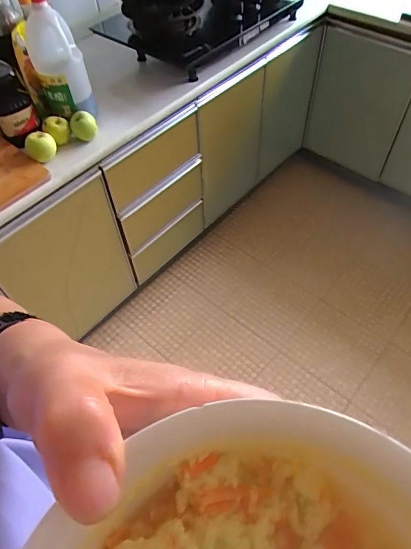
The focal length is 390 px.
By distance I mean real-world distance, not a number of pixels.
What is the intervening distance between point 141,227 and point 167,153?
272 millimetres

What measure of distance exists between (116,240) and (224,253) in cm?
65.8

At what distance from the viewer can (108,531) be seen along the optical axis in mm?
130

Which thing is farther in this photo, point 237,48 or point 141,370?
point 237,48

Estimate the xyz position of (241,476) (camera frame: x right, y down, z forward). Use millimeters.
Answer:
(13, 72, 139)

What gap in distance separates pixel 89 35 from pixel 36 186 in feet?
1.735

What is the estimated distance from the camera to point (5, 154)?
37.43 inches

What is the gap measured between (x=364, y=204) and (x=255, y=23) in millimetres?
1006

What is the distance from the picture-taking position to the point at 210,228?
1.874 meters

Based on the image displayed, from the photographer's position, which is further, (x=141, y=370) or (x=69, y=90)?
(x=69, y=90)

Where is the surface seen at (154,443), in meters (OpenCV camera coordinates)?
(-0.016, 0.053, 0.122)

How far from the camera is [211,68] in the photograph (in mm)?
1122

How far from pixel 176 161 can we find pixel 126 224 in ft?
0.880

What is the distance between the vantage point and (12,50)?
0.876 metres

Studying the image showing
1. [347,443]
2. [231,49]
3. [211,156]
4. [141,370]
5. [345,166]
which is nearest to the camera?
[347,443]

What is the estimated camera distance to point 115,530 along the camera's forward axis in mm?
132

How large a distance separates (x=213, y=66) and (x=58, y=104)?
0.459 m

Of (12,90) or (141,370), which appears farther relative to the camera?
(12,90)

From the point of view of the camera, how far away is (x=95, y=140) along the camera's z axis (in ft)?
3.219

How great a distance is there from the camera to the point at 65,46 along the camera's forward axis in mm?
865

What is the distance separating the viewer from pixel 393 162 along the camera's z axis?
67.90 inches

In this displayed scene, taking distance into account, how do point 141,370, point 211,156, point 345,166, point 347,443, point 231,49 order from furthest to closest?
point 345,166, point 211,156, point 231,49, point 141,370, point 347,443

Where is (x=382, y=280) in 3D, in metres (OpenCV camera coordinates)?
(0.743, 0.024, 1.632)
